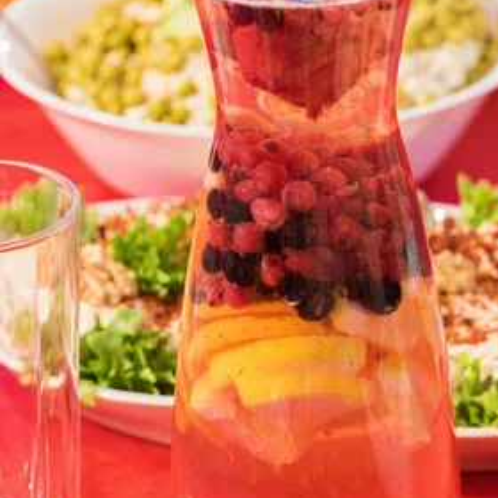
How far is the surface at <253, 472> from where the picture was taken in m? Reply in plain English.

Depth: 0.726 metres.

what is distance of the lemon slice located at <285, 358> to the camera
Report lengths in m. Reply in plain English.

The depth is 0.715 metres.

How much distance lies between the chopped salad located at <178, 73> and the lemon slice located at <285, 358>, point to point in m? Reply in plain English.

About 0.396 metres, straight-line.

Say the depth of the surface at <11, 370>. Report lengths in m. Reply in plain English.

Estimated at 0.753 metres.

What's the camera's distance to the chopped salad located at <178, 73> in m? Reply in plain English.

The chopped salad located at <178, 73> sits about 1.091 metres away.

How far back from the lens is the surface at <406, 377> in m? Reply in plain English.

Approximately 0.728 metres.

